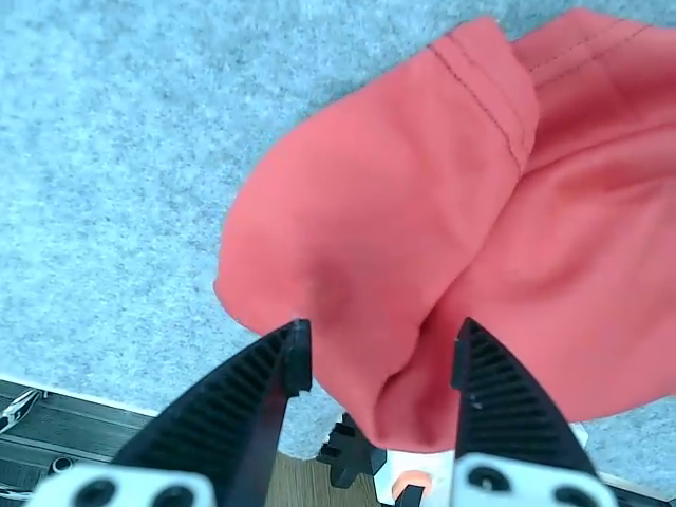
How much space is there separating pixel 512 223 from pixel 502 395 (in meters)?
0.097

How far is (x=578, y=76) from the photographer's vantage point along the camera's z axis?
0.157 meters

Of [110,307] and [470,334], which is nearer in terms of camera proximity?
[470,334]

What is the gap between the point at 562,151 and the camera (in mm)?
169

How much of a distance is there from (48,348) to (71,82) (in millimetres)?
114

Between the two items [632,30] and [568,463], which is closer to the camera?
[568,463]

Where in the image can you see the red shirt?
(423, 211)

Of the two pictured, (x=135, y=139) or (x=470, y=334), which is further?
(x=135, y=139)

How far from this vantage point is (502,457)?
0.080 metres

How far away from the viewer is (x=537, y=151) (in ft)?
0.553

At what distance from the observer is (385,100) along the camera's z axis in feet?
0.503

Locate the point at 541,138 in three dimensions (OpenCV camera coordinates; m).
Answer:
(0.074, -0.038, 0.166)

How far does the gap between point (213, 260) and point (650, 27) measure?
172mm

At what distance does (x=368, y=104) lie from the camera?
15.4 centimetres

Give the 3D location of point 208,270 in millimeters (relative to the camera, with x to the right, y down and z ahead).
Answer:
(-47, 9, 193)

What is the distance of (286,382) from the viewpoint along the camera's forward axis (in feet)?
0.385

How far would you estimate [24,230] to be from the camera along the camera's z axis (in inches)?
6.97
